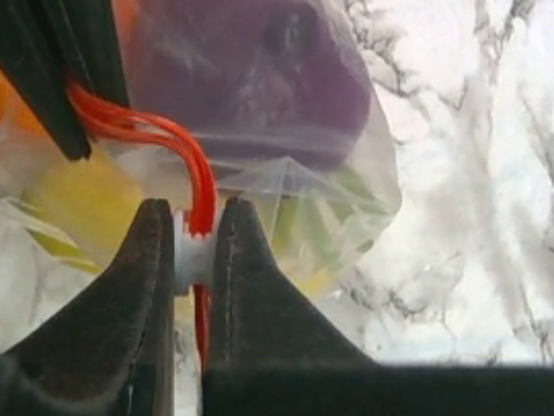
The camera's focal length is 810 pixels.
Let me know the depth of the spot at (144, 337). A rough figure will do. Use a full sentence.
The spot at (144, 337) has a depth from the camera of 3 inches.

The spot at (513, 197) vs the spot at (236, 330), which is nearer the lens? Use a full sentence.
Of the spot at (236, 330) and the spot at (513, 197), the one nearer the lens is the spot at (236, 330).

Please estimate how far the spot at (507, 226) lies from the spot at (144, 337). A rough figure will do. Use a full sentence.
The real-world distance between the spot at (507, 226) and the spot at (144, 337) is approximately 13 inches.

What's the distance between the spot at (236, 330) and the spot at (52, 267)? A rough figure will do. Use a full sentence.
A straight line from the spot at (236, 330) to the spot at (52, 267) would be 11 inches long.

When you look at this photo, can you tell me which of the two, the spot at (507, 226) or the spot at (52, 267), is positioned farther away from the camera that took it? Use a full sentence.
Between the spot at (507, 226) and the spot at (52, 267), the more distant from the lens is the spot at (507, 226).

